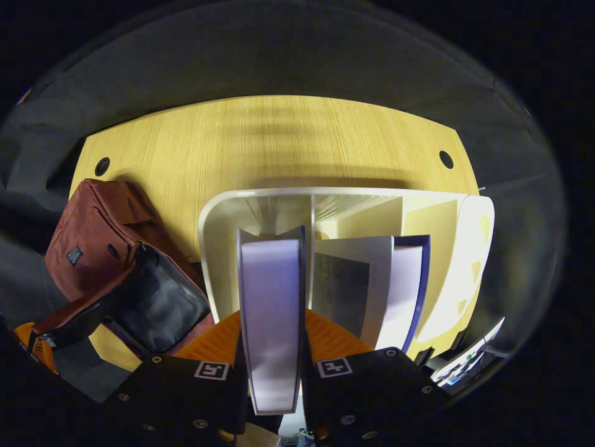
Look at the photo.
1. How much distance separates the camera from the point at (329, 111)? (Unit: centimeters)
36.3 centimeters.
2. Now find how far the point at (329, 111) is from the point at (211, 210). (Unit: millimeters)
371 millimeters.
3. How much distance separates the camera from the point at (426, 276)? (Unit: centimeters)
10.1 centimeters.
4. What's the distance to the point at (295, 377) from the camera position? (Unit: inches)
3.6 inches.
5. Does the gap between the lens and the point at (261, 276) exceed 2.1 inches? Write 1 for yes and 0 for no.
1
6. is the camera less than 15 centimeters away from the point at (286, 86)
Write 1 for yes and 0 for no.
0
